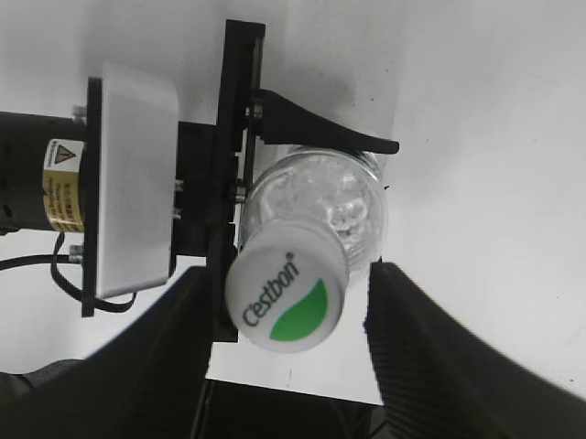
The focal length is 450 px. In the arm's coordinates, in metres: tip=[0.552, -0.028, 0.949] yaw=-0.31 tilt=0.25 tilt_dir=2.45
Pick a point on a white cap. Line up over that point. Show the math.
White cap: pixel (287, 299)
Spot straight below the gripper: (291, 296)
Offset right in the picture ≈ 0.000 m
Offset up in the picture ≈ 0.002 m
Picture right, in the arm's axes = (cos(yaw), sin(yaw)) = (cos(-0.31), sin(-0.31)) = (0.952, -0.305)
Picture up, in the arm's axes = (-sin(yaw), cos(yaw)) = (0.305, 0.952)
Move = offset right × picture right + offset up × picture up = 0.000 × (0.952, -0.305) + 0.002 × (0.305, 0.952) = (0.001, 0.002) m
Goal = tip + move = (0.552, -0.028) + (0.001, 0.002) = (0.553, -0.026) m
Distance to move = √(0.001² + 0.002²) = 0.002 m
Lined up before the move (within 0.02 m)? 0.002 < 0.02, so yes
